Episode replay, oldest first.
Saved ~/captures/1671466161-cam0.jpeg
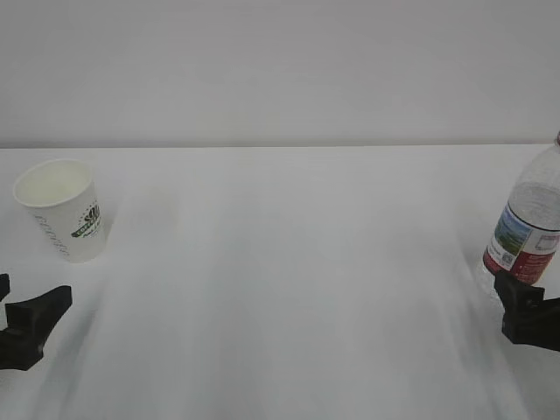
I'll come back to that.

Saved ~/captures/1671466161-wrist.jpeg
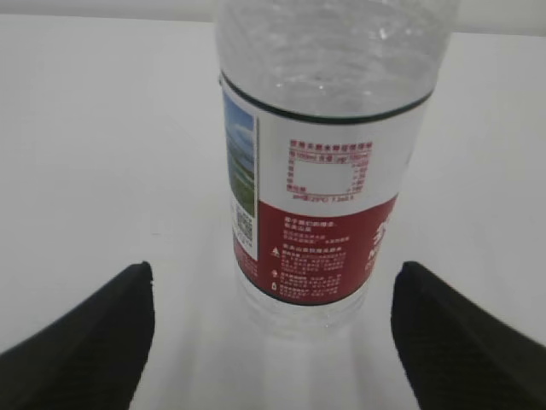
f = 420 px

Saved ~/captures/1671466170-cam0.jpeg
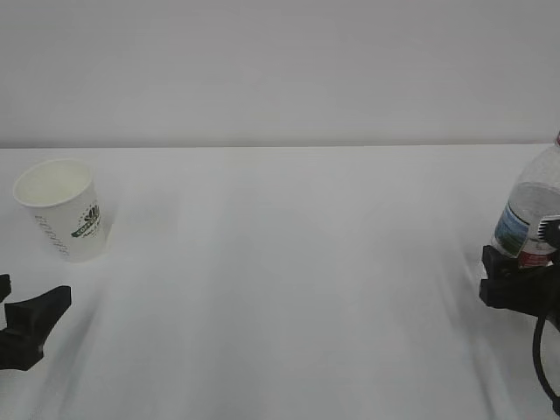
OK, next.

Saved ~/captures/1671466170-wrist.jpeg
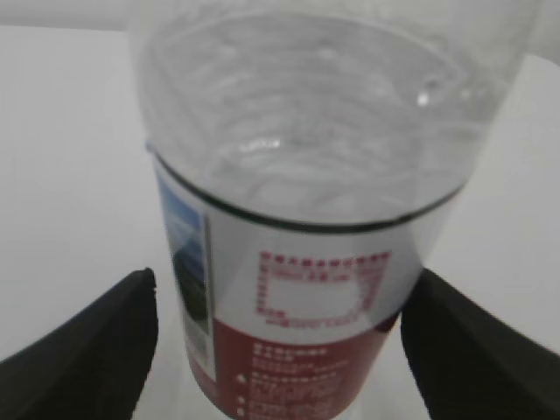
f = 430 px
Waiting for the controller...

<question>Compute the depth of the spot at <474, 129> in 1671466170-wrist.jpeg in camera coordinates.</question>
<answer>30 cm from the camera.</answer>
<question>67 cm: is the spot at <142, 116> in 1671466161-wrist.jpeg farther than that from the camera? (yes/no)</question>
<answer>No.</answer>
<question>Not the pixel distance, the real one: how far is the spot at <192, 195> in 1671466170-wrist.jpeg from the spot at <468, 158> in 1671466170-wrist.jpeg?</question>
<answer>~25 cm</answer>
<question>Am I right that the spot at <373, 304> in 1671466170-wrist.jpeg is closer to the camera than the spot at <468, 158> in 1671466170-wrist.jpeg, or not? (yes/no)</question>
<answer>Yes.</answer>
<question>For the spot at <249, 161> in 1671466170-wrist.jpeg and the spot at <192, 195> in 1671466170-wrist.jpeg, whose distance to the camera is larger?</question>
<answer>The more distant is the spot at <249, 161> in 1671466170-wrist.jpeg.</answer>
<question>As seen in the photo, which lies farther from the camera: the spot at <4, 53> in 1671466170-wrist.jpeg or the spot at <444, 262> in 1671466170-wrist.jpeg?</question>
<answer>It's the spot at <4, 53> in 1671466170-wrist.jpeg.</answer>
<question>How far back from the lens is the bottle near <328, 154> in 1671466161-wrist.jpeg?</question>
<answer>I'd say 11 cm.</answer>
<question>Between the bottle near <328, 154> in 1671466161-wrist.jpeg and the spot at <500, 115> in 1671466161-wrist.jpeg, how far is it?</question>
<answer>About 26 cm, straight-line.</answer>
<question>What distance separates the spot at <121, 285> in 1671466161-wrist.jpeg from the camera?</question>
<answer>I'd estimate 10 cm.</answer>
